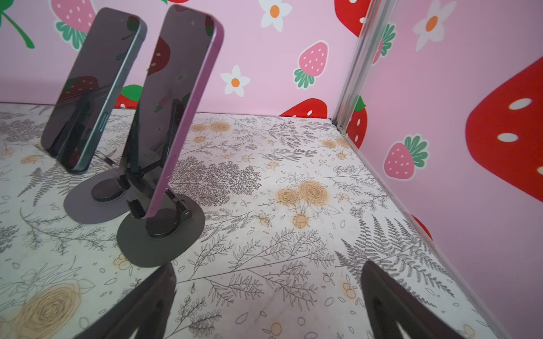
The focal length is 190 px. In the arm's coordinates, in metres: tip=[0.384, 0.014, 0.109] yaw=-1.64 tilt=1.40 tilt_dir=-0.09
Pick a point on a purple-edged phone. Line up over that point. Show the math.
Purple-edged phone: pixel (182, 111)
Going straight down, the gripper lands at: (252, 336)
Gap right in the image: about -0.059 m
Gap up in the image: about 0.076 m
Image right, in the arm's axes = (cos(yaw), sin(yaw)) = (cos(-1.64), sin(-1.64)) = (-0.069, -0.998)
Image up, in the arm's axes = (-sin(yaw), cos(yaw)) = (0.998, -0.069)
Move = gap right * image right + gap up * image up = -0.059 * (-0.069, -0.998) + 0.076 * (0.998, -0.069) = (0.080, 0.054) m
New position = tip + move = (0.384, 0.014) + (0.080, 0.054) = (0.464, 0.068) m
Distance to move = sqrt(0.080^2 + 0.054^2) = 0.097 m
Already lined up (within 0.02 m)? 0.097 >= 0.02, so no
